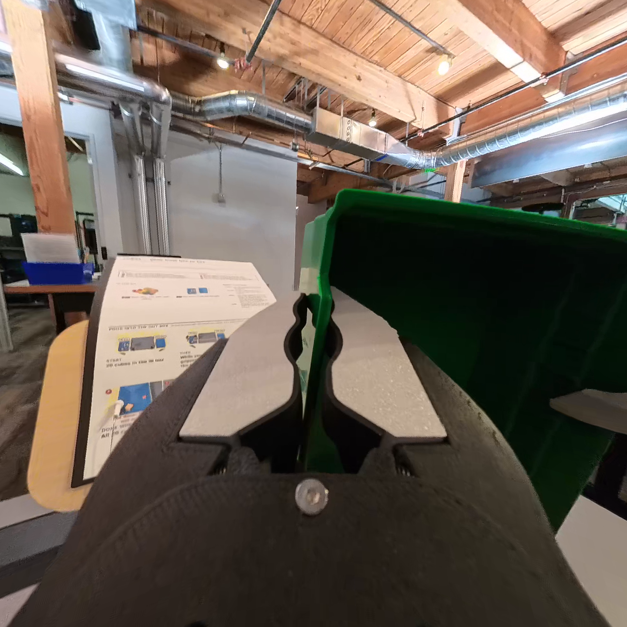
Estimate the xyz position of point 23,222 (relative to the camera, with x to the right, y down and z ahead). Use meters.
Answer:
(-4.729, -1.484, 4.293)

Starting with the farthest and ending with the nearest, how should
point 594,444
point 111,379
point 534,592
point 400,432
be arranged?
point 111,379
point 594,444
point 400,432
point 534,592

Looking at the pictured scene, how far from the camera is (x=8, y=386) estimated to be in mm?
2170

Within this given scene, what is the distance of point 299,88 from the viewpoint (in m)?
3.547

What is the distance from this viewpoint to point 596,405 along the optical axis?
0.164m

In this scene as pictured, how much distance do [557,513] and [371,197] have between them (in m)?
0.255

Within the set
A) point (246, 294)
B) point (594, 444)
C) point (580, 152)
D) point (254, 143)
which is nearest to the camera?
point (594, 444)

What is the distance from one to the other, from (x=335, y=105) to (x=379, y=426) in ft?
16.053

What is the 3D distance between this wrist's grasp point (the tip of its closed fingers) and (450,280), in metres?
0.134

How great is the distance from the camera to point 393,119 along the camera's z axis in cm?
422.3

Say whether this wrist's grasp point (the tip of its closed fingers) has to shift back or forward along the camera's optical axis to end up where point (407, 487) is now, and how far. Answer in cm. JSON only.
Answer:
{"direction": "back", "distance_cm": 9.3}

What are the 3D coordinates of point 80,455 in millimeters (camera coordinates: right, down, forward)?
(-260, 158, 293)

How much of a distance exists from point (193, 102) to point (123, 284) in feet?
11.399

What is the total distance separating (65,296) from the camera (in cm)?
126.9

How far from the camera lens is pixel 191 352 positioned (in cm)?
40.4

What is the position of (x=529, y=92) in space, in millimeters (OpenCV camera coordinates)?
(2658, -2710, 3232)

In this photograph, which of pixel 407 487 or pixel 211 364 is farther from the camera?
pixel 211 364

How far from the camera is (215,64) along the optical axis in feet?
10.699

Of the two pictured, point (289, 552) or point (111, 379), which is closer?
point (289, 552)

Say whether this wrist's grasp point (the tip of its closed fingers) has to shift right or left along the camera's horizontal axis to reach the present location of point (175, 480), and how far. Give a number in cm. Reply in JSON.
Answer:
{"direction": "left", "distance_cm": 2.9}

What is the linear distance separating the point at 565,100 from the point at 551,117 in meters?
0.200

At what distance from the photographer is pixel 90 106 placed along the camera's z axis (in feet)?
9.473

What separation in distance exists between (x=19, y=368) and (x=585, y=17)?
6286 millimetres

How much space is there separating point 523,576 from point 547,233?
5.88 inches

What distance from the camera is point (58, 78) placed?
206.1cm

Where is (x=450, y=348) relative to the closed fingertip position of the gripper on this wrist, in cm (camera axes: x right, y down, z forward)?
(12.1, 4.1, 9.0)

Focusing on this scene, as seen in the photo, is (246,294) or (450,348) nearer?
(450,348)
